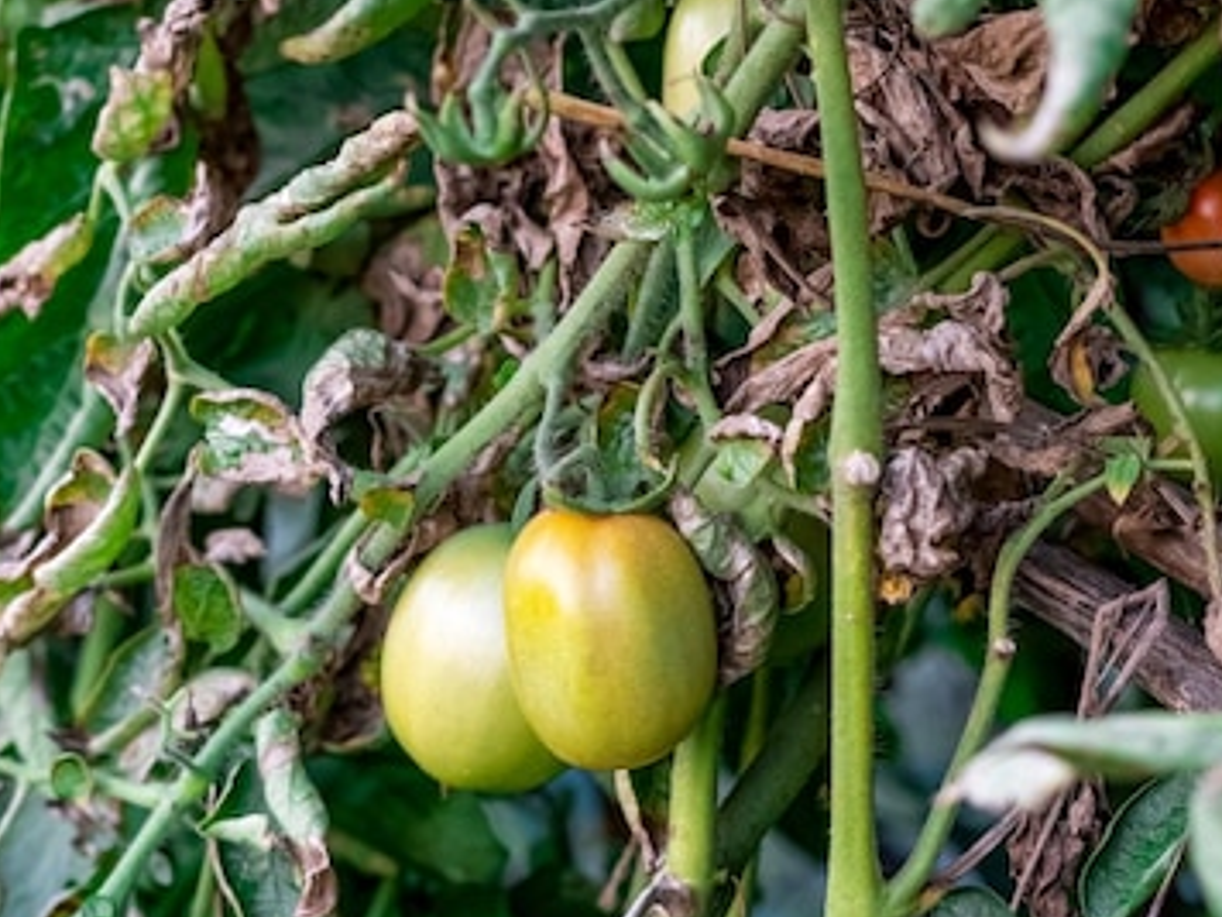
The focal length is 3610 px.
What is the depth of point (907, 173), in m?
0.88
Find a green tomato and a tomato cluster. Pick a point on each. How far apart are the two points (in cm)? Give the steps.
Green tomato: at (461, 671), depth ≈ 87.7 cm
Tomato cluster: at (550, 650), depth ≈ 83.5 cm
Difference in the image plane ≈ 2.3 cm
Depth difference = 87.7 - 83.5 = 4.2 cm
Total distance = √(difference in the image plane² + depth difference²) = √(2.3² + 4.2²) = 4.8 cm
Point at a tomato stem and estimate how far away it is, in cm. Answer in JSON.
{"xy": [846, 499], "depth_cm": 79.7}
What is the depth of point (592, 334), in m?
0.87
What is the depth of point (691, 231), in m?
0.84
